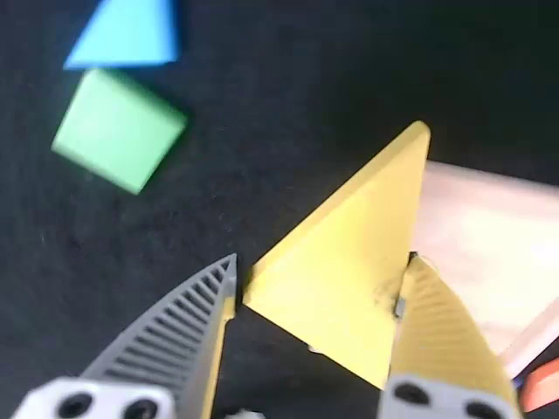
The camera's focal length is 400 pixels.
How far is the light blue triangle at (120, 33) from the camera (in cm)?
12.8
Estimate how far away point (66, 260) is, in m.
0.187
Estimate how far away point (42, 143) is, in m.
0.150
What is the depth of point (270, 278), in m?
0.118
